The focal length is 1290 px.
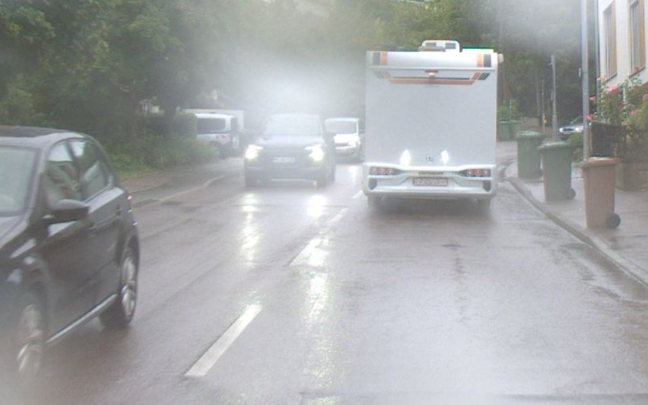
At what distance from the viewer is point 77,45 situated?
81.1ft

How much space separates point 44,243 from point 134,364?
1.31m

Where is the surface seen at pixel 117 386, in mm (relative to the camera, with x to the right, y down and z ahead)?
(-1172, 993, 7603)

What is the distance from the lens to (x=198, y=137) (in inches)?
1793

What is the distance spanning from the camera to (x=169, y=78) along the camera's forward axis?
3533cm

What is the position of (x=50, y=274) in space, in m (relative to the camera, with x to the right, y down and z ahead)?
(-1.58, 0.39, 7.72)

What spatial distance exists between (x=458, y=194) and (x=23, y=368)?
45.8 ft

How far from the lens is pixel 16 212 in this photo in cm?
744

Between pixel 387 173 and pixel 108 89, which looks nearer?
pixel 387 173

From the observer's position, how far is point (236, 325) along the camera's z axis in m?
9.99

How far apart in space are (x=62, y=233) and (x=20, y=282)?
0.50 metres

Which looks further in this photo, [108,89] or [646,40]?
[646,40]

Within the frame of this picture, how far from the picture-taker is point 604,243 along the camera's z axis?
15364 mm

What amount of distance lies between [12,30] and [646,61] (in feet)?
70.0

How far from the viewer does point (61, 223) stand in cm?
802

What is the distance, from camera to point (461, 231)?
1821 cm

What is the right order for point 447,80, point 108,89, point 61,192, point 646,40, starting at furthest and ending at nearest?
point 646,40, point 108,89, point 447,80, point 61,192

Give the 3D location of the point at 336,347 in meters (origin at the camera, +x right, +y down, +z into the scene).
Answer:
(0.09, 0.95, 8.98)

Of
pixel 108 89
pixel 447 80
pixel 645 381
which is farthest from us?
pixel 108 89

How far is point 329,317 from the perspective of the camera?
10.2m

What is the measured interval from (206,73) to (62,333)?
2684 centimetres

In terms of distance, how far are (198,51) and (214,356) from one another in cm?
2678

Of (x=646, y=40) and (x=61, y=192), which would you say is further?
(x=646, y=40)
